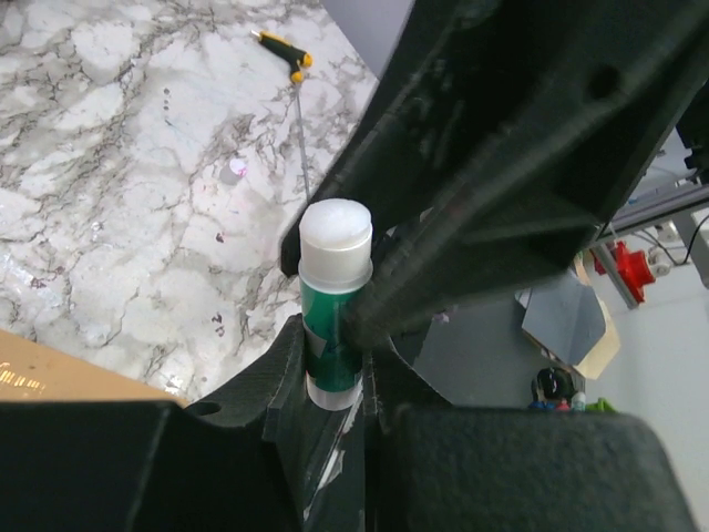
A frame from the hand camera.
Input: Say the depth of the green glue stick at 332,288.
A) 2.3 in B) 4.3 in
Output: B
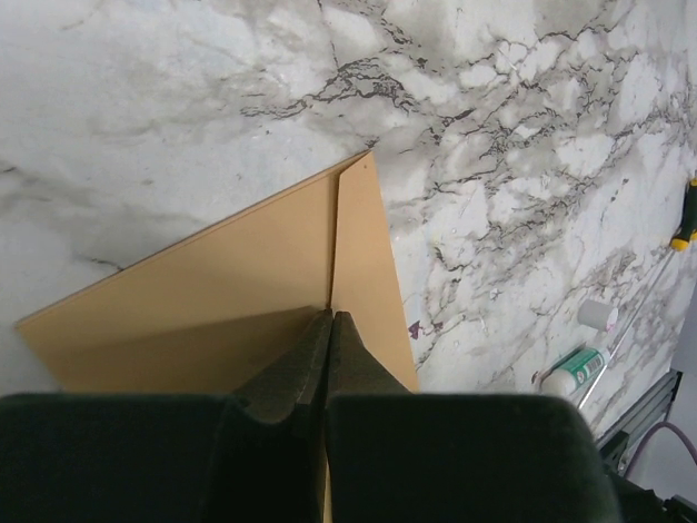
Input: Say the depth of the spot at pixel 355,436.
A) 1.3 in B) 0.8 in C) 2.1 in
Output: A
